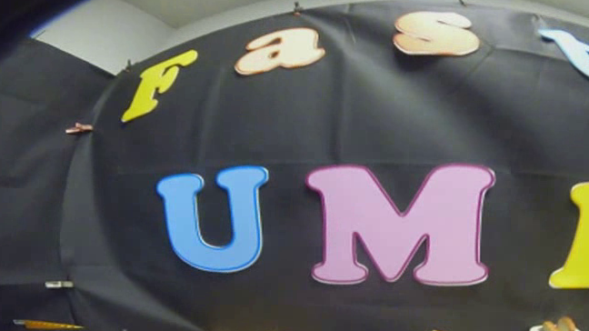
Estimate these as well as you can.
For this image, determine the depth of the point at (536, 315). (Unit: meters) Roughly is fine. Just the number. 0.33
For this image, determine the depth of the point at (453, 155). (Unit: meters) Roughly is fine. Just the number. 0.47
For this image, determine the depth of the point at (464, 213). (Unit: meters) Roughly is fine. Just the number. 0.44
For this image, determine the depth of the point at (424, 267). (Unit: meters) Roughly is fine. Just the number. 0.46
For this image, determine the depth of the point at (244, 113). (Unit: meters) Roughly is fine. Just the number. 0.68
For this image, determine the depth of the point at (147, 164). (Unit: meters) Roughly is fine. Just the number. 0.73
